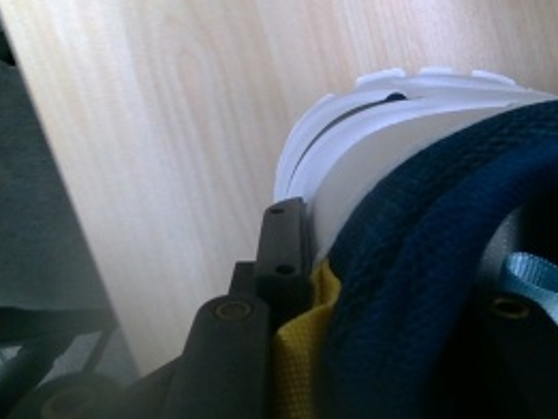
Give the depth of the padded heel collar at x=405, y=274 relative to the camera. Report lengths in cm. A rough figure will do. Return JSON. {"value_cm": 7}
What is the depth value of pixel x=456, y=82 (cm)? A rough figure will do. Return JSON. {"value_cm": 17}
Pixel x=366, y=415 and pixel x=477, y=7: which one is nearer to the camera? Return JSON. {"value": "pixel x=366, y=415"}
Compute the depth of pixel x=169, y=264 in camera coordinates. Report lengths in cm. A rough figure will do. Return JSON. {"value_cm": 22}
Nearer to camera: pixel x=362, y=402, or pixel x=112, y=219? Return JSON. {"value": "pixel x=362, y=402"}
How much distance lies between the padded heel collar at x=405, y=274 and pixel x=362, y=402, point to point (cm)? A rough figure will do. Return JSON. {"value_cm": 2}
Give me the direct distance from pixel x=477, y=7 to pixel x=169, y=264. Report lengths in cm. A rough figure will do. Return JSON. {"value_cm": 17}
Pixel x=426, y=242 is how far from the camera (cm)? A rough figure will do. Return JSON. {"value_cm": 7}
